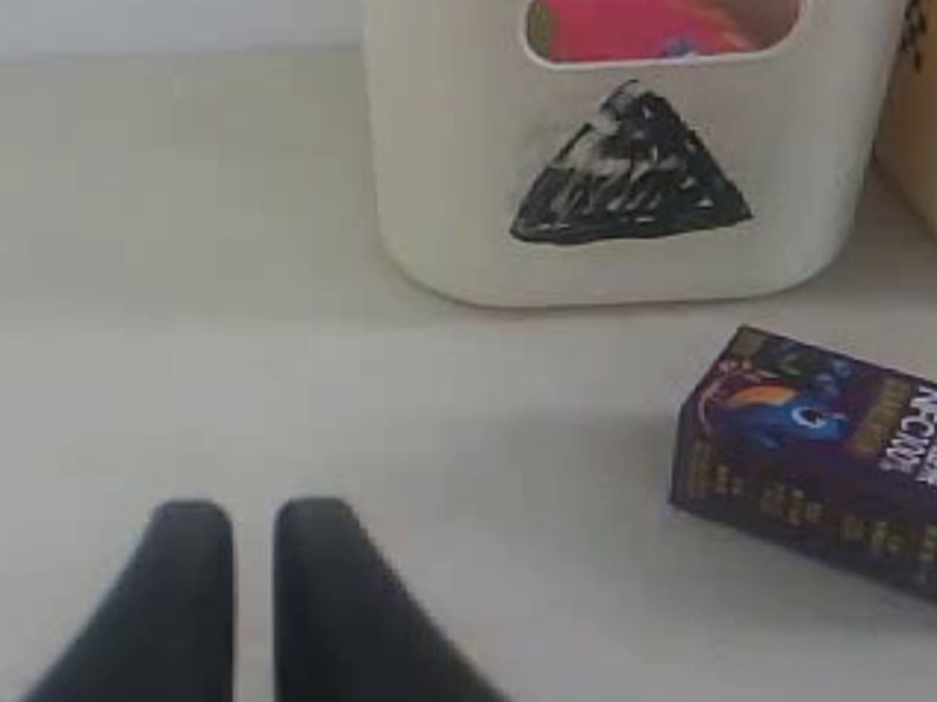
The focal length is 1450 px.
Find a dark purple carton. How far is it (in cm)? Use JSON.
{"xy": [876, 470], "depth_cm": 36.0}
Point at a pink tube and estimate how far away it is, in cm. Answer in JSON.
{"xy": [652, 19], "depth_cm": 45.7}
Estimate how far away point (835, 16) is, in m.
0.425
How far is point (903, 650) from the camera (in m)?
0.354
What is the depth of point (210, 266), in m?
0.534
